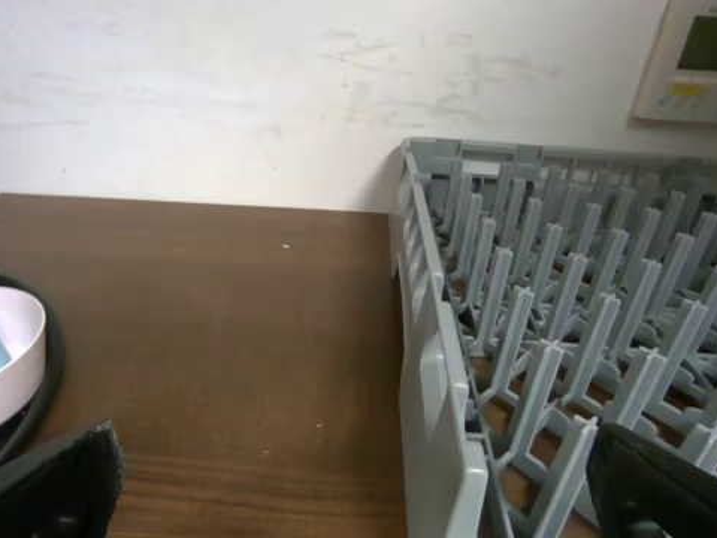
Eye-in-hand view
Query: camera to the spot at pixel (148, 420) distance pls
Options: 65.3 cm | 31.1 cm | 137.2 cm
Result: 31.1 cm
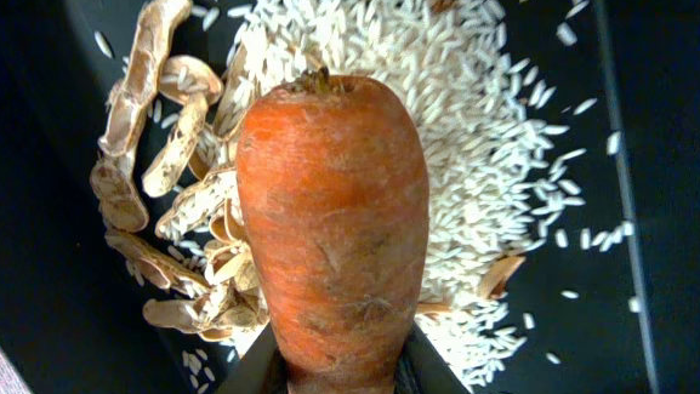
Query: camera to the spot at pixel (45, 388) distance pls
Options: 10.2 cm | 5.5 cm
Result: 10.2 cm
